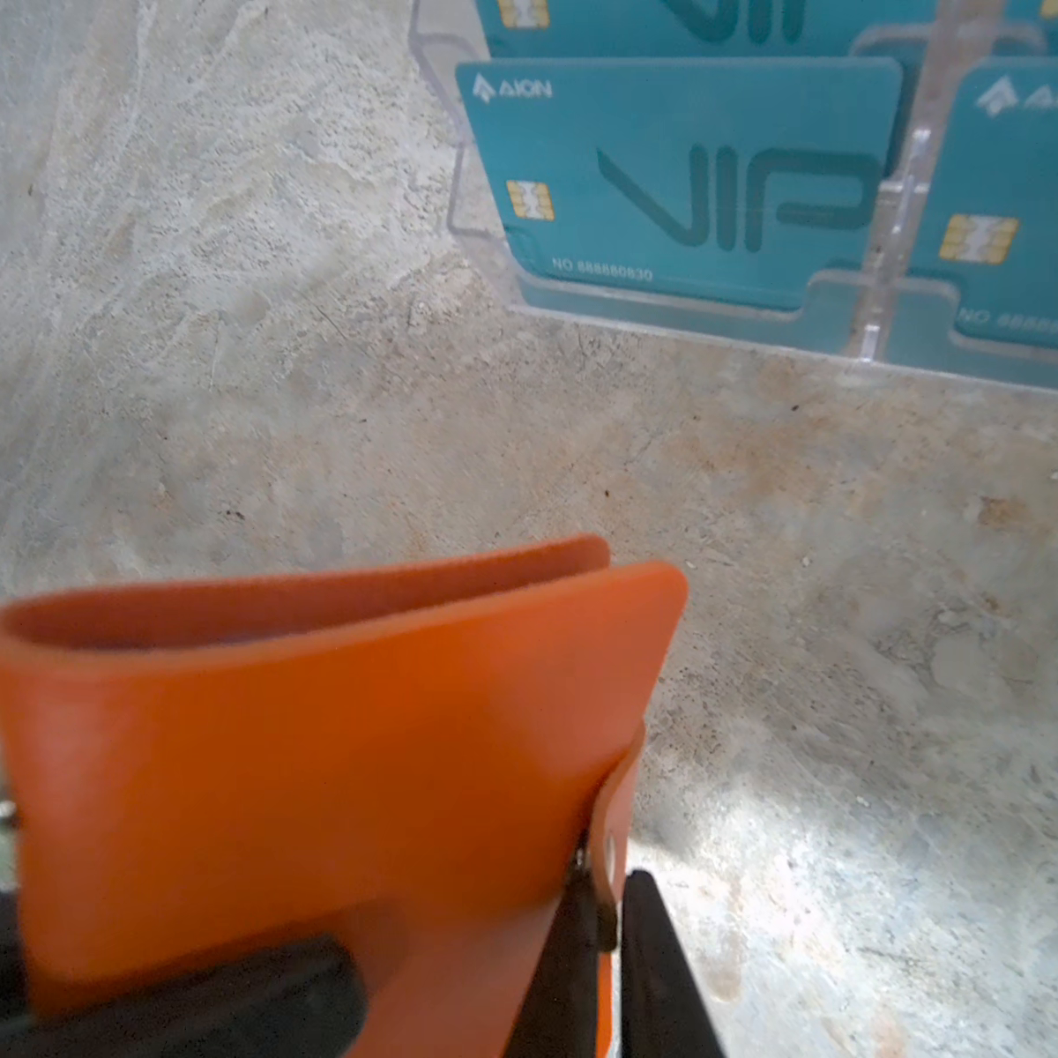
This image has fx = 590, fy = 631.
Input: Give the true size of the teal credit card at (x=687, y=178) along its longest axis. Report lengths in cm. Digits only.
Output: 8.5
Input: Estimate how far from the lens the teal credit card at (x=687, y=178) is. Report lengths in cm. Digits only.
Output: 12.0
